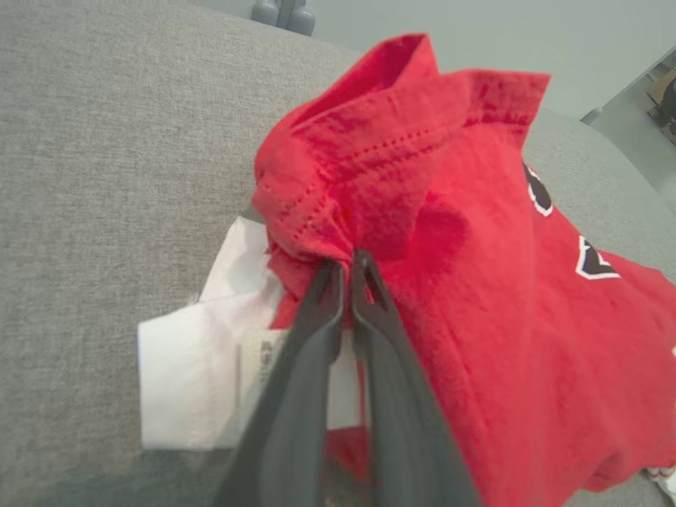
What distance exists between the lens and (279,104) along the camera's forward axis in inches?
7.10

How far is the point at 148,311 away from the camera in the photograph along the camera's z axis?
0.108 metres

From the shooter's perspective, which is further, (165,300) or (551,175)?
(551,175)

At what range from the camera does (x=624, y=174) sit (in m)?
0.369

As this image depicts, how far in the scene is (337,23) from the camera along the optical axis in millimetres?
568

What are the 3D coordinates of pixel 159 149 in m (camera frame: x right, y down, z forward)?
(-0.073, -0.042, 0.137)

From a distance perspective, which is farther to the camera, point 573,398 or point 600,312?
point 600,312

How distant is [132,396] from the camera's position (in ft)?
0.319

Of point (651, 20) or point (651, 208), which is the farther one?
point (651, 20)

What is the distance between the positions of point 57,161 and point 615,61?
3.379ft

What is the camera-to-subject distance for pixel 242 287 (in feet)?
0.394

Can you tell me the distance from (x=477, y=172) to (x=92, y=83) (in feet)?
0.523

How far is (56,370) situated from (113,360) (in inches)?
0.55

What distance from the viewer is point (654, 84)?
6.820ft

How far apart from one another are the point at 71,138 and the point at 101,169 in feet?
0.059

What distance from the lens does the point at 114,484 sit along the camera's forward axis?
8.7cm

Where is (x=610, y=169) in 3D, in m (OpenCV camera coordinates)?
(0.294, -0.091, 0.360)

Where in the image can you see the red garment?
[484, 296]
